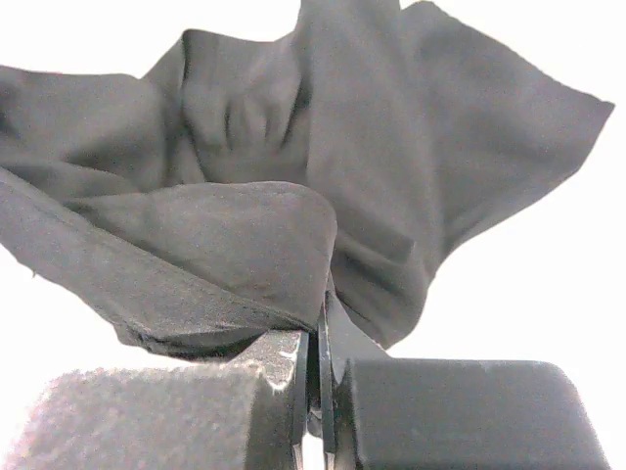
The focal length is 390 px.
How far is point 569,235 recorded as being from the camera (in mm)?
284

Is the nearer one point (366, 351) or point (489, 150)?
point (366, 351)

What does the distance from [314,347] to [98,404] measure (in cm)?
6.4

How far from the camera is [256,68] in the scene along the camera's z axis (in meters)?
0.382

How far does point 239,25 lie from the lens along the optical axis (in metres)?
0.436

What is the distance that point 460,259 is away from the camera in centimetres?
30.2

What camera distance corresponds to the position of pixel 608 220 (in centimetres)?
27.9

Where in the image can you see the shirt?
(225, 245)

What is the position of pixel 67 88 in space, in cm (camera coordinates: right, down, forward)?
(-22.1, -13.4, 34.2)

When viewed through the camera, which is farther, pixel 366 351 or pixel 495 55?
pixel 495 55

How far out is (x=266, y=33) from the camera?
16.58 inches

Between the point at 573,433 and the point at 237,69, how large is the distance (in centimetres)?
42.0

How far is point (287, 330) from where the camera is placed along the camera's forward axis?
0.327 ft

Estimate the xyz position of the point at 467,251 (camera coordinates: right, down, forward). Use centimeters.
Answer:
(12.3, 1.1, 30.2)

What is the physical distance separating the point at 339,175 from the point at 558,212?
0.173m

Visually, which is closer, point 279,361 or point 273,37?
point 279,361

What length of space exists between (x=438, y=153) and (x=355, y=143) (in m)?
0.068

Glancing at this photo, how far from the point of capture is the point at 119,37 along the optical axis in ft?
1.611
